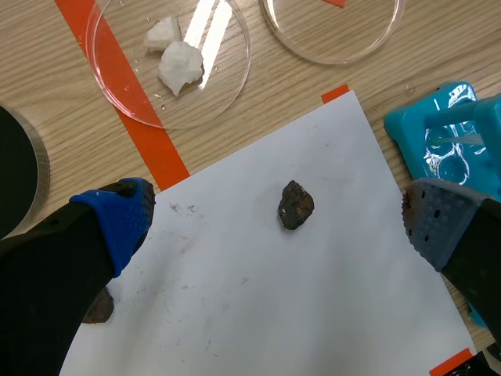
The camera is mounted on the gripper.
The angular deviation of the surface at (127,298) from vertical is 90 deg.
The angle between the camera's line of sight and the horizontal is 83 deg.
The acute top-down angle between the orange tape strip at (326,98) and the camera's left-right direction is 27 deg.
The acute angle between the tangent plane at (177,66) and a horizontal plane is 25 deg.
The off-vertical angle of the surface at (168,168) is 90 deg.
